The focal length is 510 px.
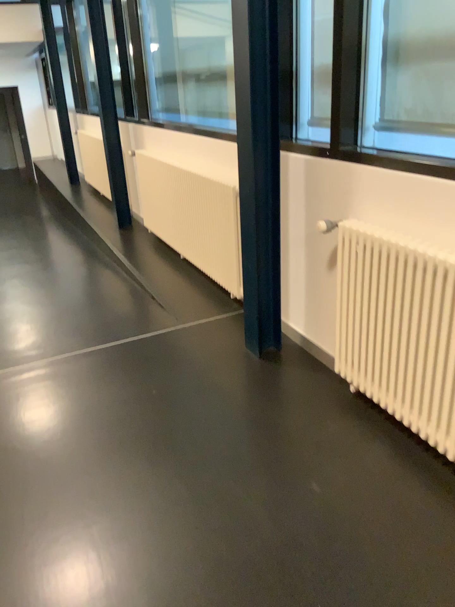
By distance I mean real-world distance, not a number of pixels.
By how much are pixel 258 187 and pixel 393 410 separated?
1222 mm

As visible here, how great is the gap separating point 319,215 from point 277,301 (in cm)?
57

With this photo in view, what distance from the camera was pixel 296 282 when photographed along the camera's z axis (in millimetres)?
2826

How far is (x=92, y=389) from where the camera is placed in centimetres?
265

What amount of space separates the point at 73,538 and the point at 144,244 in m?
3.46

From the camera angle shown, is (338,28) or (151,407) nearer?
(338,28)

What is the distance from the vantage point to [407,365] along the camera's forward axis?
195 centimetres

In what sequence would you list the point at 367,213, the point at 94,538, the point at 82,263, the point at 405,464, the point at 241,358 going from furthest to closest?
1. the point at 82,263
2. the point at 241,358
3. the point at 367,213
4. the point at 405,464
5. the point at 94,538

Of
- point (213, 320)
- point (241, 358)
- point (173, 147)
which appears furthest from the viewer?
point (173, 147)

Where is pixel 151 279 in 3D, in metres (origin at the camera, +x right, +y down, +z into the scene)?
(-0.61, -0.14, 4.09)

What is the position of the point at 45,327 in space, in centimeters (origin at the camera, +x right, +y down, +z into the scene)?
(-125, 21, 349)

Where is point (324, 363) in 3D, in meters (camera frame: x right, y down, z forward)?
(0.53, 0.36, 2.74)

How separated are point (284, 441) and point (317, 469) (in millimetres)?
216

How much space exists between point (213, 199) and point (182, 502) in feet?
6.82

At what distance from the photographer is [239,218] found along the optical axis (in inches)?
109

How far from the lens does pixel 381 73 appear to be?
7.18 feet

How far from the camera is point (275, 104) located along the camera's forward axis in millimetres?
2367

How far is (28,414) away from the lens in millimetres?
2463

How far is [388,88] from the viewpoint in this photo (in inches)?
86.2

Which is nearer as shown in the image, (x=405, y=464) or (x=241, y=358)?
(x=405, y=464)

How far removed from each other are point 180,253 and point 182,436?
2338mm

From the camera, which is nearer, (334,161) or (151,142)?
(334,161)

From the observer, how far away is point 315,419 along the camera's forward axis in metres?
2.30
